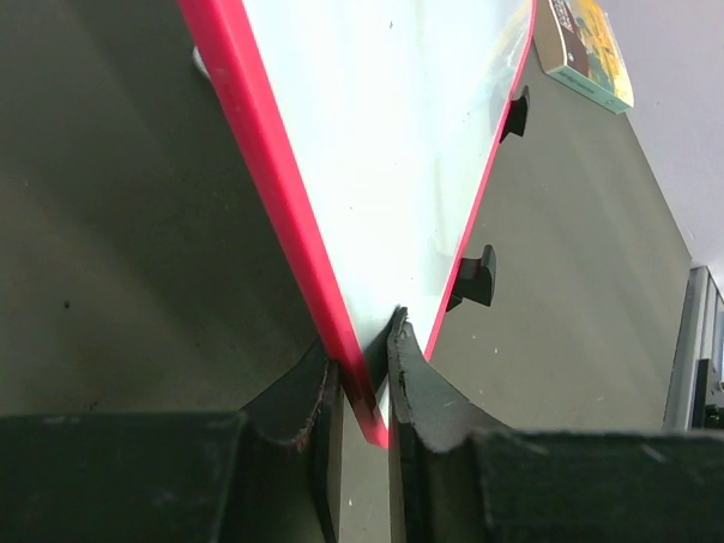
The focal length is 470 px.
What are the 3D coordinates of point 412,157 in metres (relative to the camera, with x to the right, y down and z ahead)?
(0.016, -0.037, 0.152)

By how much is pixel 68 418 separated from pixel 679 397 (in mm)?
545

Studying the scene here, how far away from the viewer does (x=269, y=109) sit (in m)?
0.076

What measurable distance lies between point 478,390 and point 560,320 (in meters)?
0.120

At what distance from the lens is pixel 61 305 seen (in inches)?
5.13

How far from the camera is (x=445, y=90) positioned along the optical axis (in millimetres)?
181

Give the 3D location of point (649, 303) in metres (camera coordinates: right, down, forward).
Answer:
(0.296, 0.033, 0.479)

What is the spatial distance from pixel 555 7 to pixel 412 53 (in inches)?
15.64

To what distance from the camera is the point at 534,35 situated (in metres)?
0.451

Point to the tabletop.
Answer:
[92, 225]

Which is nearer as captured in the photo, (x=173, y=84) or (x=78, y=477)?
(x=78, y=477)

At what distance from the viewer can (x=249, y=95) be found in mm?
71

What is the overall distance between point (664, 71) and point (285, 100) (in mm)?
691

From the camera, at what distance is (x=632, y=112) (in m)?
0.634

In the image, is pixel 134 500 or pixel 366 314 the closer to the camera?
pixel 134 500

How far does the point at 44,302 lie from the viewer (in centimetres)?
12.8

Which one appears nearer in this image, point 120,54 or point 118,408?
point 118,408

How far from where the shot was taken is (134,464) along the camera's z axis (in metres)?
0.032
